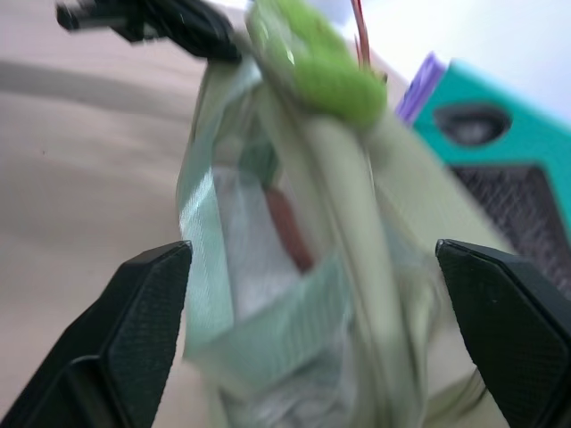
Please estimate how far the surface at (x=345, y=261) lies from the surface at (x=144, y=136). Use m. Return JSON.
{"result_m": 0.286}
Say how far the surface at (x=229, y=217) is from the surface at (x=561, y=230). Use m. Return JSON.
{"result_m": 0.344}
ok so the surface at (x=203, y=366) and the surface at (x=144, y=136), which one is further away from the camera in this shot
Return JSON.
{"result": "surface at (x=144, y=136)"}
